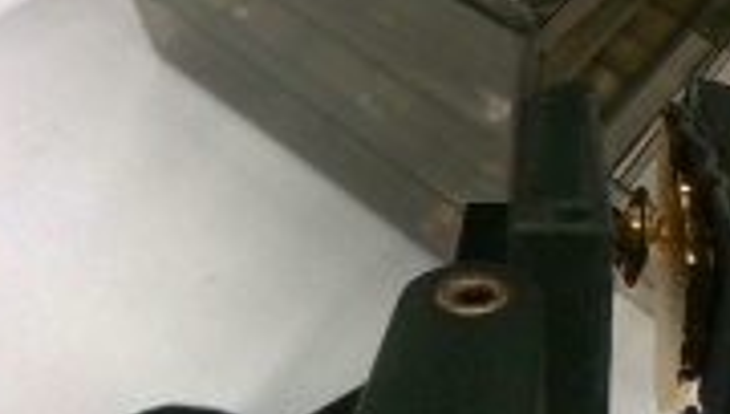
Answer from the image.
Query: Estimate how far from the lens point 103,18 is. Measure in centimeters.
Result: About 29.2 centimeters.
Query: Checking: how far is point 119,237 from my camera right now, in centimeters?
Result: Looks like 25.0 centimeters.
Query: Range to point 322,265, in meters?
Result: Maybe 0.240 meters.
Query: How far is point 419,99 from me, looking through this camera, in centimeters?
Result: Point 419,99 sits about 18.4 centimeters away.
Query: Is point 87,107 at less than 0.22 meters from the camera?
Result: No
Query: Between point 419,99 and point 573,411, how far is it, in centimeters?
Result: 11.0 centimeters or so.
